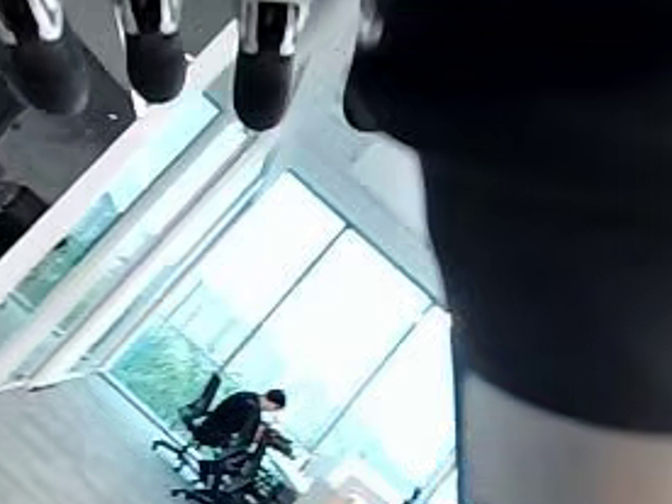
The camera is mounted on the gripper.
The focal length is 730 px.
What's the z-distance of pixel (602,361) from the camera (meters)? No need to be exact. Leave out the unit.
0.07

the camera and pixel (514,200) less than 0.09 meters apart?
yes

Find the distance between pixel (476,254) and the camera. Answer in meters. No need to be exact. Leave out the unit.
0.07

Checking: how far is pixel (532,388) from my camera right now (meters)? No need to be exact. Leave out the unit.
0.07

